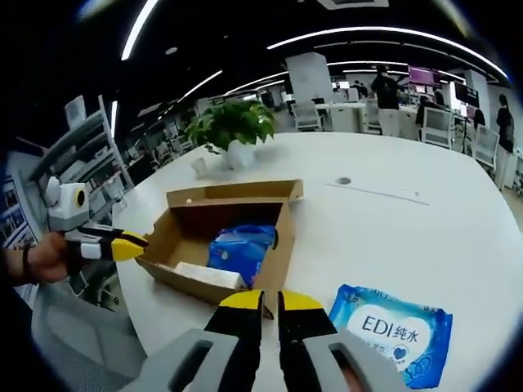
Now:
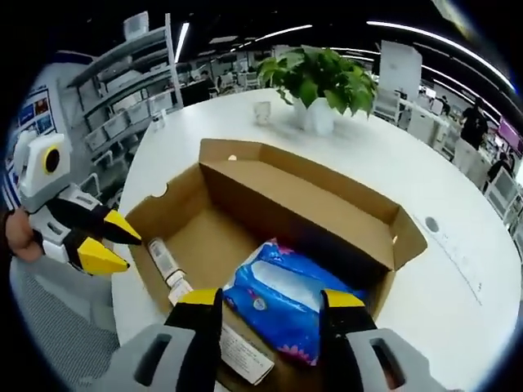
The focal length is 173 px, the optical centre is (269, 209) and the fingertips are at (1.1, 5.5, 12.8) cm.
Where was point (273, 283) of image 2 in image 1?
[228, 240]
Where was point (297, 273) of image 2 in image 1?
[240, 232]
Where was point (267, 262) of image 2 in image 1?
[224, 234]
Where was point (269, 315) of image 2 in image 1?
[232, 258]
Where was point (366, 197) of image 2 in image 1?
[278, 186]
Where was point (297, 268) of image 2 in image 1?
[240, 229]
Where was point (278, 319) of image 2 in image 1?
[237, 257]
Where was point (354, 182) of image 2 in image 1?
[267, 182]
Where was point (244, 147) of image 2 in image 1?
[195, 191]
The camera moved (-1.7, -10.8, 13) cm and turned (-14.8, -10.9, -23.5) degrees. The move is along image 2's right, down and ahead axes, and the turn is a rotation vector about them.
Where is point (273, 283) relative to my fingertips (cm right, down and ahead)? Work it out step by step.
Match in image 1: (228, 240)
Lens distortion: small
With the camera's turn undone = (228, 240) rotated by (14.8, 10.9, 23.5) degrees = (261, 184)
Shift in y = 184 − 283 = -99 px
Pixels from centre = 184 − 209 = -25 px
Depth = (focal length × move down − pixels from centre × move ahead) ÷ shift = (173 × (-10.8) − (-25) × 13) ÷ (-99) = (-1868.4 − (-325)) ÷ (-99) = -1543.4 ÷ (-99) = 15.6 cm
Right of the camera ≈ 0.4 cm
Down from the camera ≈ 7.1 cm
Offset = (right, down, depth) − fingertips = (0.4, 7.1, 15.6) − (1.1, 5.5, 12.8) = (-0.7, 1.6, 2.8) cm
Would closing now pinch that exact spot? no
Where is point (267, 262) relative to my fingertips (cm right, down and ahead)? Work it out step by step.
Match in image 1: (224, 234)
Lens distortion: small
With the camera's turn undone = (224, 234) rotated by (14.8, 10.9, 23.5) degrees = (260, 177)
Shift in y = 177 − 262 = -85 px
Pixels from centre = 177 − 209 = -32 px
Depth = (focal length × move down − pixels from centre × move ahead) ÷ shift = (173 × (-10.8) − (-32) × 13) ÷ (-85) = (-1868.4 − (-416)) ÷ (-85) = -1452.4 ÷ (-85) = 17.1 cm
Right of the camera ≈ -0.2 cm
Down from the camera ≈ 5.4 cm
Offset = (right, down, depth) − fingertips = (-0.2, 5.4, 17.1) − (1.1, 5.5, 12.8) = (-1.3, -0.1, 4.3) cm
Would closing now pinch that exact spot? no
